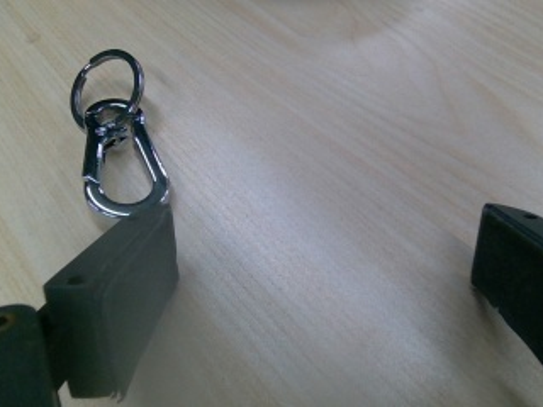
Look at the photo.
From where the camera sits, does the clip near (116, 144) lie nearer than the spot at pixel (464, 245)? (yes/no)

No.

